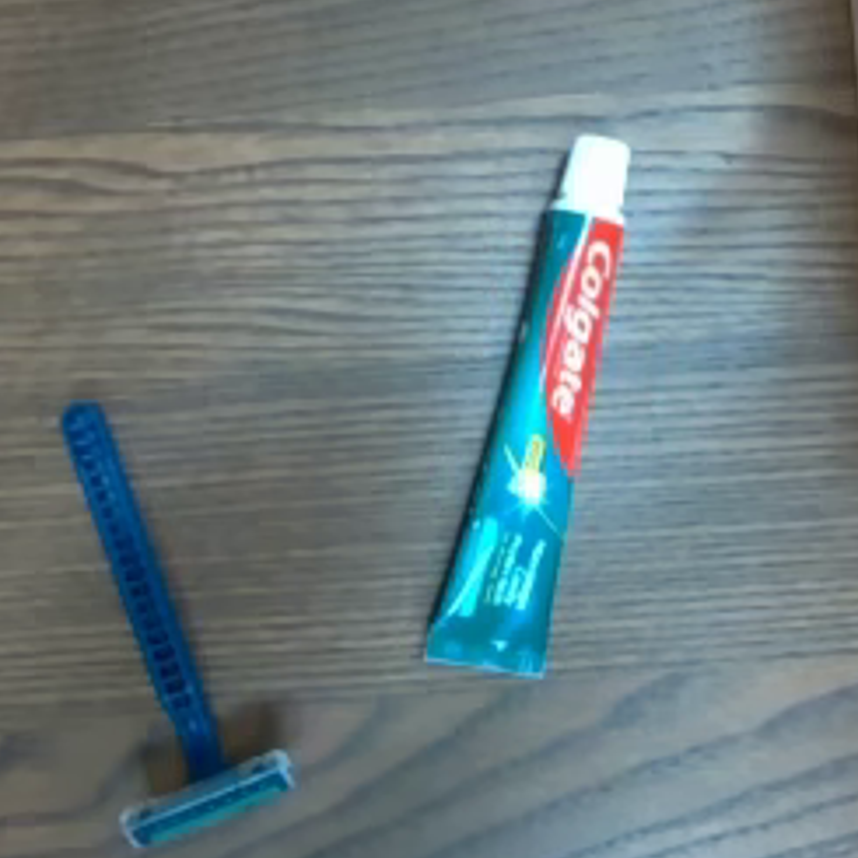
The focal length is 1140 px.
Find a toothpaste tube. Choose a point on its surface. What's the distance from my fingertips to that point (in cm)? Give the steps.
Where the fingertips would meet: pixel (475, 707), depth ≈ 9.5 cm
Toothpaste tube: pixel (495, 604), depth ≈ 30.1 cm
Ahead = object depth - fingertip depth = 30.1 - 9.5 = 20.6 cm
Right of the fingertips ≈ 0.3 cm
Down from the fingertips ≈ 4.5 cm
Distance = √(ahead² + right² + down²) = √(20.6² + 0.3² + 4.5²) = 21.1 cm
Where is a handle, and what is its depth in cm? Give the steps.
Location: (89, 443)
Edge pixels: (76, 404), (209, 773)
Span in pixels = √((209 - 76)² + (773 - 404)²) = 392 px
Actual span ≈ 10.4 cm
Distance = focal length × actual span / span in pixels = 1140 × 10.4 / 392 = 30.2 cm
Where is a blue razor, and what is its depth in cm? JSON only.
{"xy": [229, 789], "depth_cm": 28.5}
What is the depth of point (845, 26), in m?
0.338
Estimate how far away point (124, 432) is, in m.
0.312
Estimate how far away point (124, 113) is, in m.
0.323
